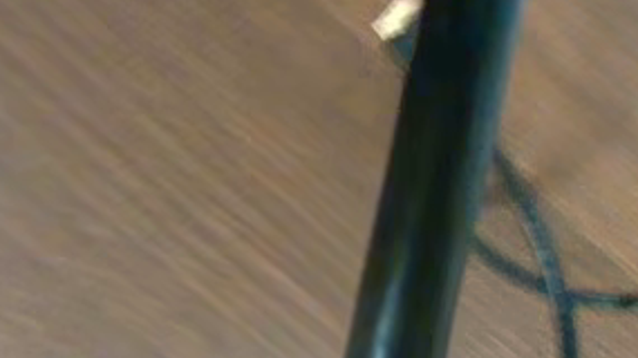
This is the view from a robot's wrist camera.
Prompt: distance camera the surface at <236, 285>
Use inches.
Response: Roughly 10.1 inches from the viewpoint.

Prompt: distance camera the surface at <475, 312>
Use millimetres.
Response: Around 263 millimetres.

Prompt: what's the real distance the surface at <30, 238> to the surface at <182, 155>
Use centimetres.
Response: Somewhere around 5.7 centimetres.

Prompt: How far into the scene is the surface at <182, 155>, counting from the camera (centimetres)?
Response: Roughly 25.8 centimetres from the viewpoint.

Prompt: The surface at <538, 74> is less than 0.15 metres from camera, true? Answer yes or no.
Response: No.

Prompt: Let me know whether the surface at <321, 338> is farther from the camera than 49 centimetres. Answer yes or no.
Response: No.

